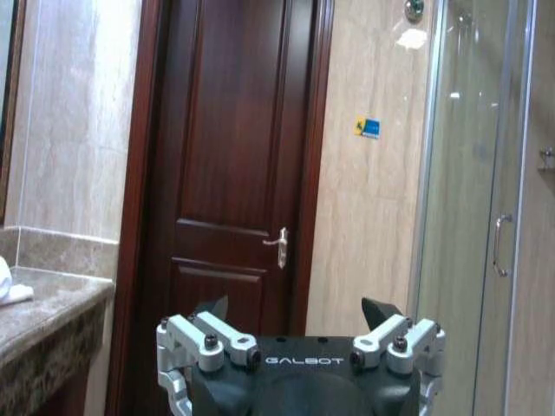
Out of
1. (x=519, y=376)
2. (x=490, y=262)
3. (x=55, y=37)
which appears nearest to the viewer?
(x=490, y=262)

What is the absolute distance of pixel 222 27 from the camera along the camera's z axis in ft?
4.388

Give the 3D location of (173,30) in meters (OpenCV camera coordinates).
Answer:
(-0.498, -0.616, 1.304)

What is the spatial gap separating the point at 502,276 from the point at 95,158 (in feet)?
5.092

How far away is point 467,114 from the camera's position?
1.272m

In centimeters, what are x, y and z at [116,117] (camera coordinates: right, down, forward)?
(-68.8, -28.6, 117.7)

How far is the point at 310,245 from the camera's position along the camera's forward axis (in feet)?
4.174

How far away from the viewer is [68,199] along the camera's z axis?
3.733ft

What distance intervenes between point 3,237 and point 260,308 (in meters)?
1.004

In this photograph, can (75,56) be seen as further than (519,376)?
No

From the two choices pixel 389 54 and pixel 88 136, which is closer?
pixel 88 136

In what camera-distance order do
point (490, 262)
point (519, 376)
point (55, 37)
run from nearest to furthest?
1. point (490, 262)
2. point (55, 37)
3. point (519, 376)

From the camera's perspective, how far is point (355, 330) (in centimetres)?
131.8

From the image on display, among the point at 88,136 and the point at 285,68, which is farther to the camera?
the point at 285,68

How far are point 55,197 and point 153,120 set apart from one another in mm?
444

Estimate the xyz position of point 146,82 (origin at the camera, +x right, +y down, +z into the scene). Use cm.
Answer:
(-55.7, -39.1, 116.8)

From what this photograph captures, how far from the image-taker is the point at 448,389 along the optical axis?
1.070m

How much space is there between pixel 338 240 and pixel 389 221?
26.1 cm

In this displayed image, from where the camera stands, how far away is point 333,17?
1.311 meters

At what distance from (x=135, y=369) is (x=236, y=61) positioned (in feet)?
3.776

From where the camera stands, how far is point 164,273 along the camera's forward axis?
128.9 centimetres

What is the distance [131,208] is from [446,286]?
4.316 ft

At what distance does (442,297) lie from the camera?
3.872ft
